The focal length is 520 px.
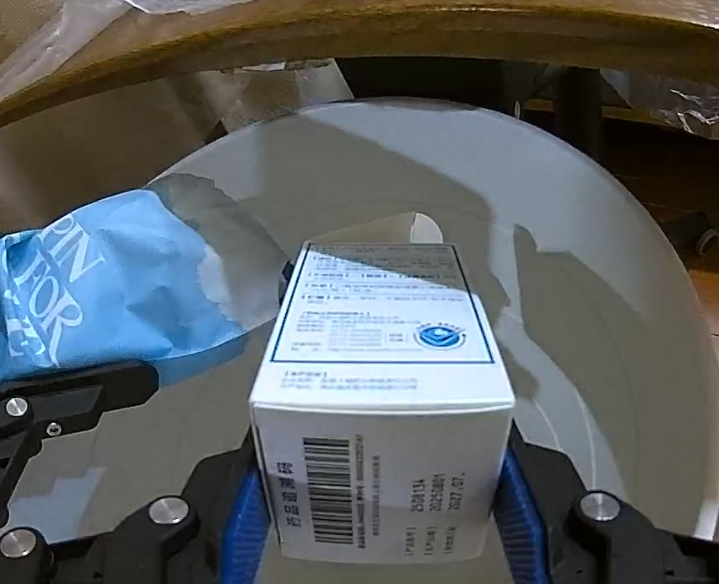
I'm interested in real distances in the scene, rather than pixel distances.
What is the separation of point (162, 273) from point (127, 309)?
16mm

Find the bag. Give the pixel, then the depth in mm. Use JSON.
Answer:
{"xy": [88, 300], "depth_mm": 142}

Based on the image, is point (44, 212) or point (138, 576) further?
point (44, 212)

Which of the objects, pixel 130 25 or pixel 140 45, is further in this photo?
pixel 130 25

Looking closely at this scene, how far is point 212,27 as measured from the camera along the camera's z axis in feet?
0.481

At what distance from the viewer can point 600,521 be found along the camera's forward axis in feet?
0.227

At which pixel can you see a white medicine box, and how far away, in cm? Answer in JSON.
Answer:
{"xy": [381, 377], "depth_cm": 9.0}

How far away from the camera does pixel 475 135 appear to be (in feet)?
0.588

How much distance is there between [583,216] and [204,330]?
12.6 cm

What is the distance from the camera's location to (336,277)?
0.123 meters

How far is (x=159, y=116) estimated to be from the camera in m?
0.537

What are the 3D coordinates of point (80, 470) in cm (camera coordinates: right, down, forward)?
(-13.8, 8.7, 21.8)

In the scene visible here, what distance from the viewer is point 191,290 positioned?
0.525 ft

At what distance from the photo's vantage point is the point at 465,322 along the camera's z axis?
105 millimetres

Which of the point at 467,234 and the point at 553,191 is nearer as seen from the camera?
the point at 553,191

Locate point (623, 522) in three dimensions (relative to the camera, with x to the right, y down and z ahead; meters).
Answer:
(0.041, 0.037, 0.068)

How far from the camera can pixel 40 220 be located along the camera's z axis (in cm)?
45.8

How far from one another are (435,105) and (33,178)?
0.443m

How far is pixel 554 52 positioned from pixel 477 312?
0.201 feet
